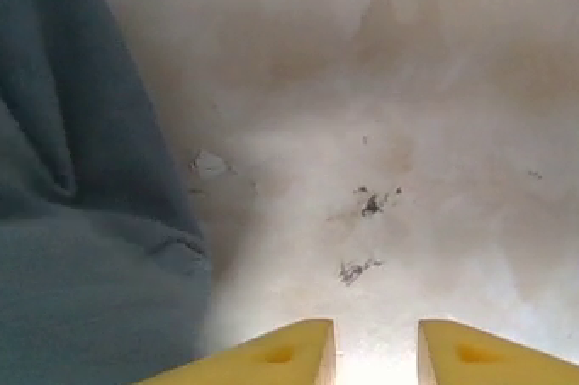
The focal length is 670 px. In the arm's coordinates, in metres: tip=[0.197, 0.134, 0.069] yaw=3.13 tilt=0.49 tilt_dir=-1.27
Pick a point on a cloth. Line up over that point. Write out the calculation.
Cloth: pixel (21, 262)
Spot straight below the gripper: (419, 255)
Offset right in the picture ≈ -0.065 m
Offset up in the picture ≈ 0.007 m
Picture right, in the arm's axes = (cos(yaw), sin(yaw)) = (cos(3.13), sin(3.13)) = (-1.000, 0.012)
Picture up, in the arm's axes = (-sin(yaw), cos(yaw)) = (-0.012, -1.000)
Move = offset right * picture right + offset up * picture up = -0.065 * (-1.000, 0.012) + 0.007 * (-0.012, -1.000) = (0.065, -0.008) m
Goal = tip + move = (0.197, 0.134) + (0.065, -0.008) = (0.262, 0.126) m
Length of the move = sqrt(0.065^2 + (-0.008)^2) = 0.065 m
Lined up to begin with (within 0.02 m)? 0.065 >= 0.02, so no
